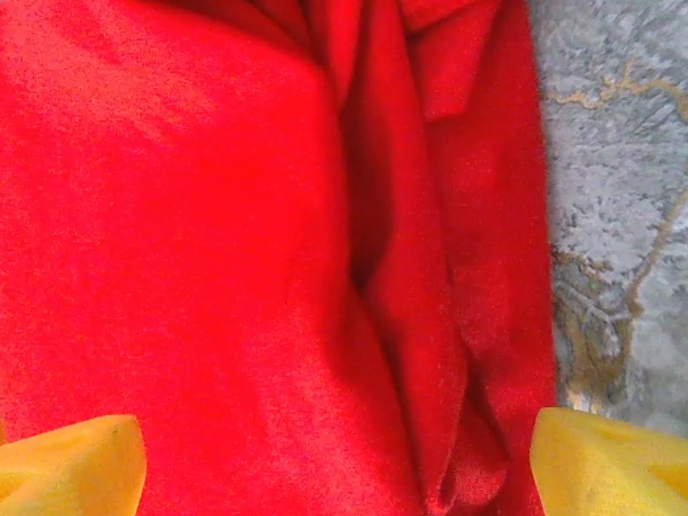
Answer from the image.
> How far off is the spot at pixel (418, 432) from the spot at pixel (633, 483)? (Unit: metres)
~0.049 metres
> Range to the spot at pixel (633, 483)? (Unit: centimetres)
~6.6 centimetres
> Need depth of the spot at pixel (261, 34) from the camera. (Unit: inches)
~3.9 inches
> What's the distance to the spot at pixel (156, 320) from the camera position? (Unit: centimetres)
~14.0 centimetres
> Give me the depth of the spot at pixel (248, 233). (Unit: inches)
~4.6 inches
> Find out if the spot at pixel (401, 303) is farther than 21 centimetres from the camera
no
